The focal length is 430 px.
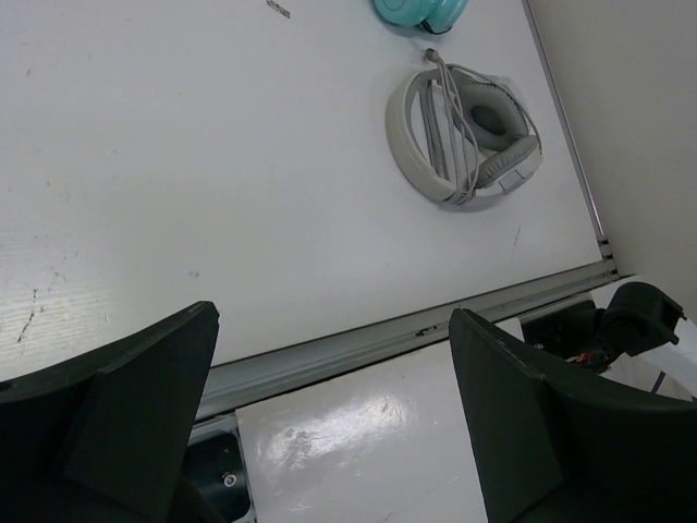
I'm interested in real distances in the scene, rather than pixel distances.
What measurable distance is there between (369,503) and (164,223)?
1.088 feet

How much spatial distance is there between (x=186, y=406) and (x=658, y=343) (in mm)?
577

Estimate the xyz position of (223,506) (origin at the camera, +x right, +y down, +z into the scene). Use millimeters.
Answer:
(-102, 197, 347)

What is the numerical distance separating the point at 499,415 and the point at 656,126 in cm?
85.5

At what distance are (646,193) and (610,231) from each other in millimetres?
89

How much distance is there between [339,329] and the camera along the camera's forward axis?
448 millimetres

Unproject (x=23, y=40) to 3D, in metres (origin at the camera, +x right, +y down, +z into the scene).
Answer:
(-0.269, -0.186, 0.351)

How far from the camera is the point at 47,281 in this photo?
12.73 inches

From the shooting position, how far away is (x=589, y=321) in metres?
0.594

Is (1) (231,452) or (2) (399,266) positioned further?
(2) (399,266)

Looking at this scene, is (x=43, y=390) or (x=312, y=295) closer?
(x=43, y=390)

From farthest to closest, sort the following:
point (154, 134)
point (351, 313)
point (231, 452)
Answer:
point (351, 313) → point (154, 134) → point (231, 452)

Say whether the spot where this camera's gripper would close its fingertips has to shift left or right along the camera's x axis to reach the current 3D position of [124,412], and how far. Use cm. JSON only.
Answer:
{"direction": "left", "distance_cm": 4.1}

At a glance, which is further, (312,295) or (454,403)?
(454,403)

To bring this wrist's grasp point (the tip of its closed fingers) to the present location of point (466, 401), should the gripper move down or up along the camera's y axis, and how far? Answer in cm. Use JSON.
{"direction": "down", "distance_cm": 2.4}

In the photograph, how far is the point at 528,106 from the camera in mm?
748

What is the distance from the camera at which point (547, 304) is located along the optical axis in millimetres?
650

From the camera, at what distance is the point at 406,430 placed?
1.508 feet

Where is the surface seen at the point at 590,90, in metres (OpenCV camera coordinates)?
(0.466, -0.335, 0.814)

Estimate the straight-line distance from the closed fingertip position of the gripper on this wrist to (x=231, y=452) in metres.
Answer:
0.272

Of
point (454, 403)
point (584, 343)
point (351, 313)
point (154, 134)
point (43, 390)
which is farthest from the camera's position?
point (584, 343)

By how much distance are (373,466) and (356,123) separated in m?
0.389

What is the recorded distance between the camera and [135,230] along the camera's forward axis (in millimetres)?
365

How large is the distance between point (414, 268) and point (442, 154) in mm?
162

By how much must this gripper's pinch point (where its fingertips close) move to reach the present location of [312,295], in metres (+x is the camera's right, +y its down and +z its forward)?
(-0.031, 0.015, 0.291)

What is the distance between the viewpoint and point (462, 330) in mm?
131

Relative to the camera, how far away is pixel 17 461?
6.2 centimetres
